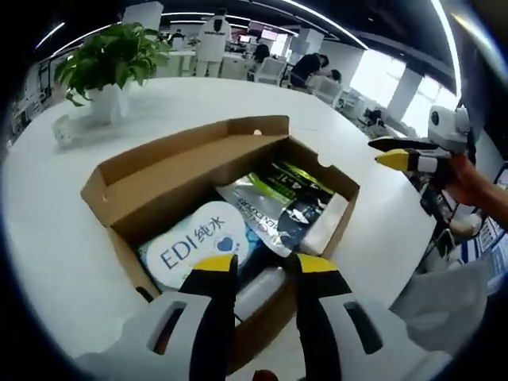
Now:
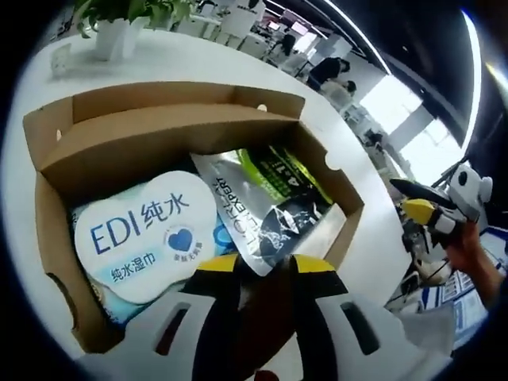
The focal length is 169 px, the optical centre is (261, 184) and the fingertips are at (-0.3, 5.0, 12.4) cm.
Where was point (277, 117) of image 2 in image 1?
[270, 139]
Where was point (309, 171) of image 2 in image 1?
[308, 173]
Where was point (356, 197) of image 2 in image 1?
[352, 183]
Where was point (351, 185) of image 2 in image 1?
[344, 175]
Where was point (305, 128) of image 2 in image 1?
[295, 141]
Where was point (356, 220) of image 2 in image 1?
[354, 201]
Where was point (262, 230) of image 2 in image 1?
[279, 227]
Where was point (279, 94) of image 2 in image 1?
[267, 118]
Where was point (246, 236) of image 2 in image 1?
[268, 233]
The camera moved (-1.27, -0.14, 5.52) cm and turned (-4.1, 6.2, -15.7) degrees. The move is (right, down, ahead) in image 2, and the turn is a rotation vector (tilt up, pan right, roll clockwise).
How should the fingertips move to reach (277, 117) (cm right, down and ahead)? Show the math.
In image 1: (270, 139)
Lens distortion: too large to triangulate
Depth ~ 20.4 cm
Right of the camera ~ 2.1 cm
Down from the camera ~ -8.6 cm
From the fingertips = (right, down, depth) - fingertips = (2.1, -8.6, 20.4) - (-0.3, 5.0, 12.4) = (2.4, -13.6, 8.0) cm
Is that point where the fingertips would close? no
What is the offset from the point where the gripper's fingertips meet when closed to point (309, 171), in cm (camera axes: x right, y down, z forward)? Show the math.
In image 1: (308, 173)
Lens distortion: small
With the camera's turn undone = (308, 173) rotated by (4.1, -6.2, 15.7) degrees = (292, 172)
Parallax in x = 292 - 309 = -17 px
Pixels from centre = 292 - 261 = 31 px
Depth = (focal length * move right - pixels from centre * move ahead) / parallax = (169 * (-1.27) - 31 * 5.52) / (-17) = (-214.63 - 171.12) / (-17) = -385.75 / (-17) = 22.7 cm
Right of the camera ~ 6.6 cm
Down from the camera ~ -1.8 cm
From the fingertips = (right, down, depth) - fingertips = (6.6, -1.8, 22.7) - (-0.3, 5.0, 12.4) = (6.9, -6.8, 10.3) cm
Is that point where the fingertips would close? no
